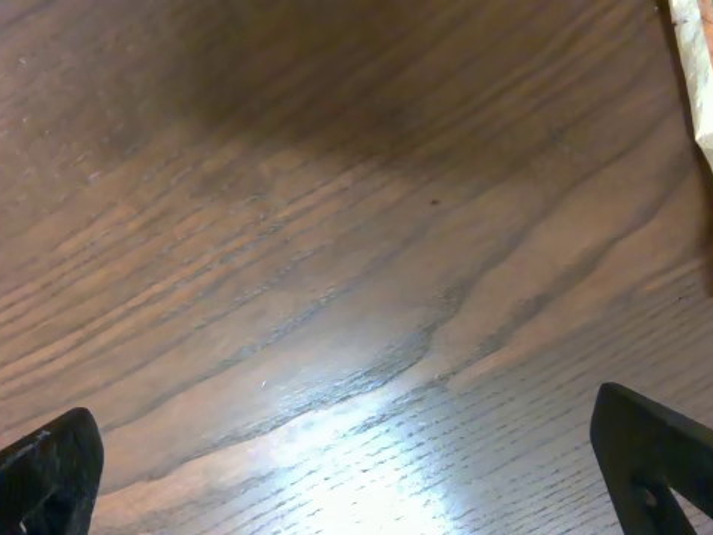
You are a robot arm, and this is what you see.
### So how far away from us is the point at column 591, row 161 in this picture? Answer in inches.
Roughly 6.8 inches.

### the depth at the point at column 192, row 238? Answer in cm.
Roughly 17.6 centimetres.

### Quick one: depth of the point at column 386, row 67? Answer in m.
Roughly 0.168 metres.

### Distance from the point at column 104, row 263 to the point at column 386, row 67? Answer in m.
Roughly 0.126 metres.

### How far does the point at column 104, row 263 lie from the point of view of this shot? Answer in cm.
Roughly 17.8 centimetres.

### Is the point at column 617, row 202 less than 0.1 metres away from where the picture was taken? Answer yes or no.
No.

